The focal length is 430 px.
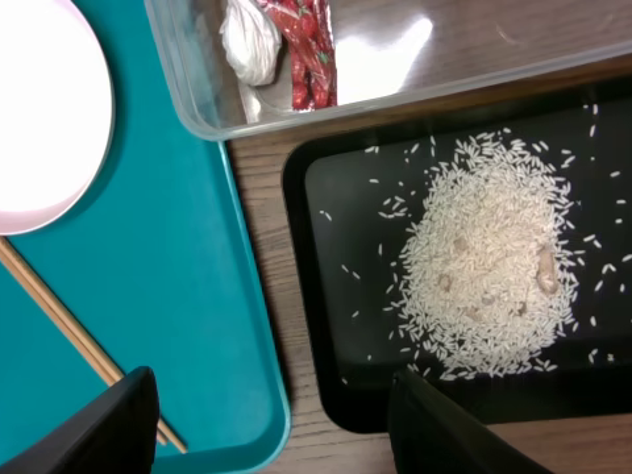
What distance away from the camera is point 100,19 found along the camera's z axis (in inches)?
11.30

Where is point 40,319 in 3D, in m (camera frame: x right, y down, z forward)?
(-0.221, 0.066, 0.320)

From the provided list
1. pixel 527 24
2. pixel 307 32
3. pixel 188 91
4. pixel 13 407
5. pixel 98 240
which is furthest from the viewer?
pixel 13 407

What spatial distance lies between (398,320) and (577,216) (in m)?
0.129

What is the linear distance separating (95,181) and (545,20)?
0.317m

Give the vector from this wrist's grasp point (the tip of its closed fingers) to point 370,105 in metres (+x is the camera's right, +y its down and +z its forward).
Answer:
(0.033, -0.091, 0.093)

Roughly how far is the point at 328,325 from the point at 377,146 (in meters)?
0.127

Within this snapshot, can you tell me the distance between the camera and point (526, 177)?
282 mm

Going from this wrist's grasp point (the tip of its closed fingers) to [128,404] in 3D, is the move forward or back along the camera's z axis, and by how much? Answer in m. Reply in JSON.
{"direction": "back", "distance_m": 0.020}

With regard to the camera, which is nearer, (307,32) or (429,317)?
(307,32)

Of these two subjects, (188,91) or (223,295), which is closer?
(188,91)

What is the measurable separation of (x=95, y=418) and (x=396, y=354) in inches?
10.23

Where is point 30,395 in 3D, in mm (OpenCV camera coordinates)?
(-235, 132, 329)

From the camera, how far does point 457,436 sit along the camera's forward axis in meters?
0.067

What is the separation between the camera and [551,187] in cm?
28.2

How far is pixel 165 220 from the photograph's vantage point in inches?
11.92

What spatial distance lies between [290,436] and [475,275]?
6.93 inches

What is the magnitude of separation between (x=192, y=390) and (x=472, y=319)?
207 millimetres

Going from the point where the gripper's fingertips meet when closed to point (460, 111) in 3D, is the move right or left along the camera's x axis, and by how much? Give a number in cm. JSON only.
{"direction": "right", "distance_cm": 9.2}

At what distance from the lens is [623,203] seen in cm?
28.1

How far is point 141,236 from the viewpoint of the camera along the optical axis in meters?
0.306

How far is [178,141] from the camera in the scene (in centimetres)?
29.5

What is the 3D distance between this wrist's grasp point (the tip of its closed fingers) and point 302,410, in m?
0.239

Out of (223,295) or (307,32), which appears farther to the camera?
(223,295)

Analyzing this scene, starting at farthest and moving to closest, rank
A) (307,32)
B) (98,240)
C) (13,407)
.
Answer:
(13,407) → (98,240) → (307,32)

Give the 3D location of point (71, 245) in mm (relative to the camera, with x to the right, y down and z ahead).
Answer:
(-188, 7, 310)

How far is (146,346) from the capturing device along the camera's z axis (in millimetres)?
316
